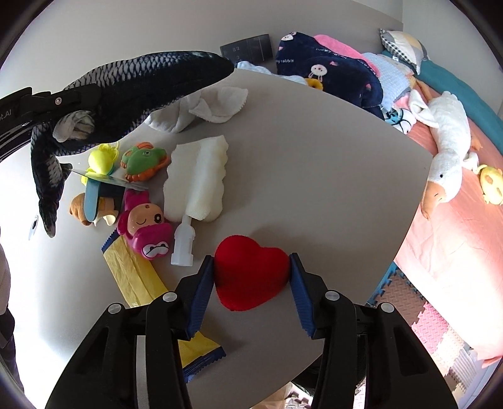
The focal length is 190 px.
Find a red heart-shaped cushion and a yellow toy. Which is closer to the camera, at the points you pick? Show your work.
Red heart-shaped cushion: pixel (252, 273), depth ≈ 10.5 cm
Yellow toy: pixel (102, 159), depth ≈ 19.4 cm
Comparison: 10.5 < 19.4
Answer: red heart-shaped cushion
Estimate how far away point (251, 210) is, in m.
0.152
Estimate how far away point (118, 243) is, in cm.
14.6
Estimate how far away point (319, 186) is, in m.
0.153
